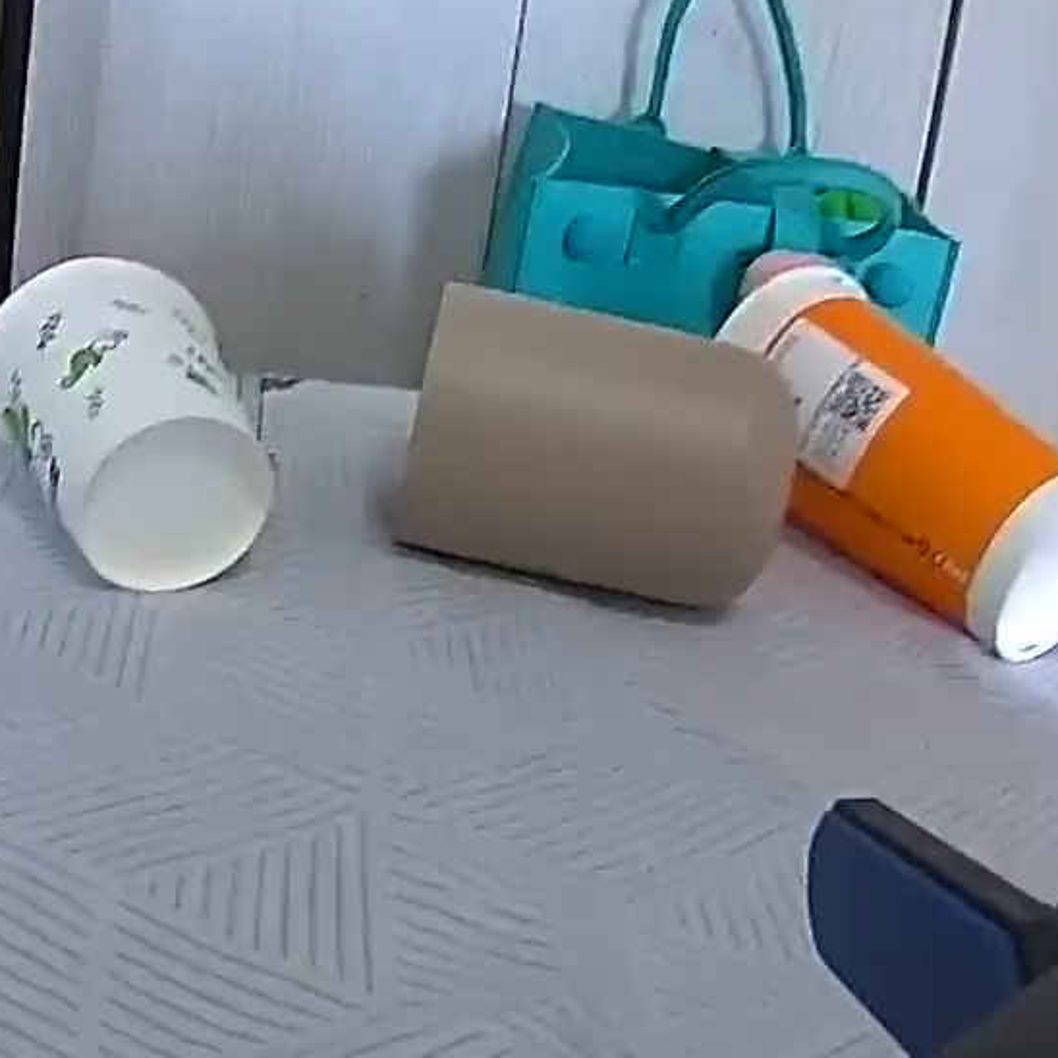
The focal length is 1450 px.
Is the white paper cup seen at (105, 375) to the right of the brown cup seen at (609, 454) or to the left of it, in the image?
Left
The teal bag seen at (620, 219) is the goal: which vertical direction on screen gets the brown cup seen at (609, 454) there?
Up
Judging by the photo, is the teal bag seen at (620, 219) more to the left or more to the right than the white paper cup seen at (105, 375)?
Right
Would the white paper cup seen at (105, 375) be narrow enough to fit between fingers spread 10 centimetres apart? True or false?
True
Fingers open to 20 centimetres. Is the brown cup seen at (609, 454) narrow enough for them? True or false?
True
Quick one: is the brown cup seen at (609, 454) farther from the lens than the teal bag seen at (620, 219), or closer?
Closer
